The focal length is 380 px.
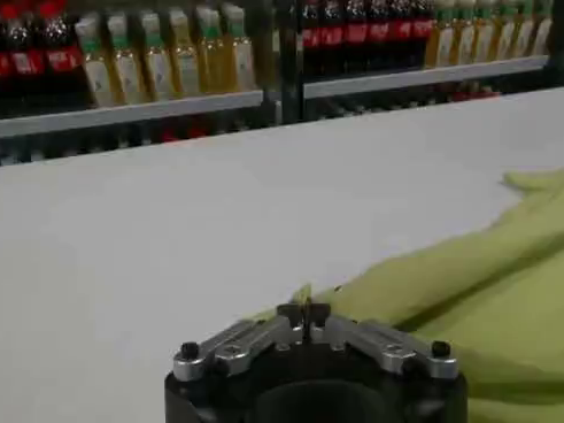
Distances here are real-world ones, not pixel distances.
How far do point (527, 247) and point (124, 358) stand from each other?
0.292 metres

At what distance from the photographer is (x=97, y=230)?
0.341 metres

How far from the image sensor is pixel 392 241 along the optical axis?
31.3cm

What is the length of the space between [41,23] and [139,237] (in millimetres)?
810

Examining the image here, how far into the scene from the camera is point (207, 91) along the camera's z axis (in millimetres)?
1022

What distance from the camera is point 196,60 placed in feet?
3.215

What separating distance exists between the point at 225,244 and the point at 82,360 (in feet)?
0.440

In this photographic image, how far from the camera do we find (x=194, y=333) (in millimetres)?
235

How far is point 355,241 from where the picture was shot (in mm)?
314

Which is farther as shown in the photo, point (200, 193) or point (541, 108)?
point (541, 108)

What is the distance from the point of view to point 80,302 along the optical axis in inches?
10.29

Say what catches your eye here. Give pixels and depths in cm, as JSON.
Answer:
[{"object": "shirt", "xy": [509, 299], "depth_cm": 25.3}]

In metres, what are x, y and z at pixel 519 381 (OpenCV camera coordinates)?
(0.122, 0.087, 0.192)

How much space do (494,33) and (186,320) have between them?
1.349 meters

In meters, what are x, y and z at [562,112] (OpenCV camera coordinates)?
(0.441, -0.156, 0.595)

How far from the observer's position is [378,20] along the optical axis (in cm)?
107.3

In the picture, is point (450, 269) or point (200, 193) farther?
point (200, 193)

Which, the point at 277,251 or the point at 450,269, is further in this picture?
the point at 277,251
